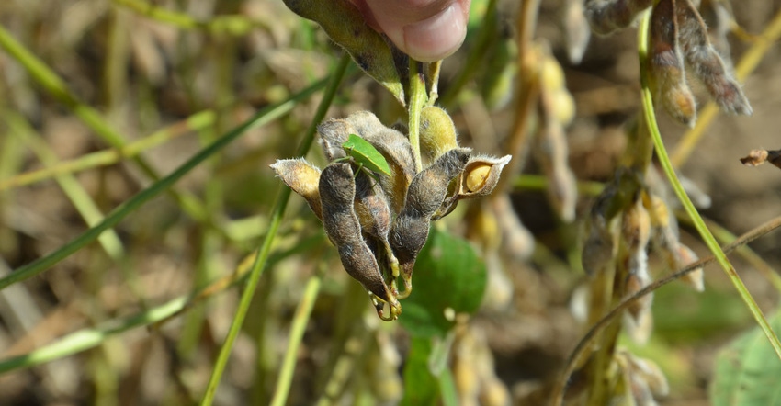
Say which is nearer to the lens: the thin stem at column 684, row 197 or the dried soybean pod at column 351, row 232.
It looks like the dried soybean pod is nearer.
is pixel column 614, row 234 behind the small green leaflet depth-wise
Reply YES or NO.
YES
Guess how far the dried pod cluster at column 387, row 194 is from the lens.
About 14.8 inches from the camera.
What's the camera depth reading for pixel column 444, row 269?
That's 20.6 inches.
